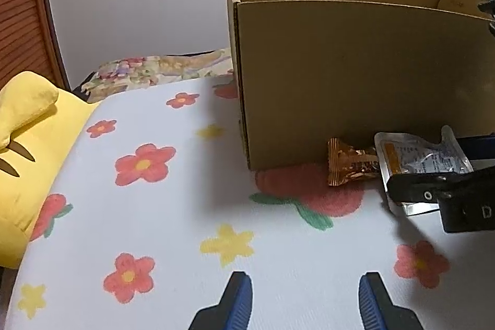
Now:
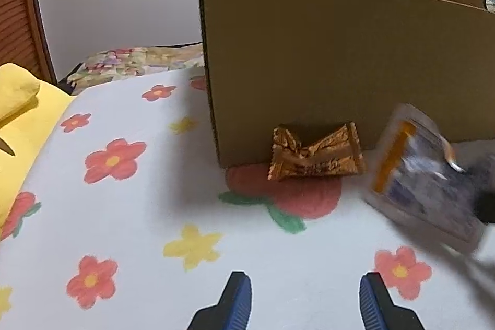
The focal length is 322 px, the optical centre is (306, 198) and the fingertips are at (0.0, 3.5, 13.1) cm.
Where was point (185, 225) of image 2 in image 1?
[219, 224]
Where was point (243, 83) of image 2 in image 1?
[273, 92]
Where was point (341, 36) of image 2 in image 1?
[362, 49]
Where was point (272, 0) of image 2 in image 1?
[301, 16]
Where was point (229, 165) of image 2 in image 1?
[258, 169]
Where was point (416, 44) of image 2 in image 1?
[430, 55]
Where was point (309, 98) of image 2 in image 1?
[332, 105]
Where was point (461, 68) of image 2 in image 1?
[472, 76]
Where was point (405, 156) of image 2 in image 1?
[420, 158]
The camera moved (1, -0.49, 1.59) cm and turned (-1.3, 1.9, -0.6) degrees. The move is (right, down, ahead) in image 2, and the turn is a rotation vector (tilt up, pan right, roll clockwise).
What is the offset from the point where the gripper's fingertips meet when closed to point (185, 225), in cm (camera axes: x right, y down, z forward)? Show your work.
In image 1: (219, 224)
Lens distortion: too large to triangulate
Depth by eye ≈ 18.1 cm
Right of the camera ≈ -7.2 cm
Down from the camera ≈ 1.6 cm
Offset = (right, down, depth) - fingertips = (-7.2, 1.6, 18.1) - (0.0, 3.5, 13.1) = (-7.2, -1.9, 5.0) cm
If I closed now, would that point be between the fingertips? no
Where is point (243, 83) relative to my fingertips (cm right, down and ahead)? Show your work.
In image 1: (273, 92)
Lens distortion: too large to triangulate
Depth by eye ≈ 17.3 cm
Right of the camera ≈ -3.6 cm
Down from the camera ≈ -6.6 cm
Offset = (right, down, depth) - fingertips = (-3.6, -6.6, 17.3) - (0.0, 3.5, 13.1) = (-3.6, -10.1, 4.2) cm
If I closed now, would that point be between the fingertips? no
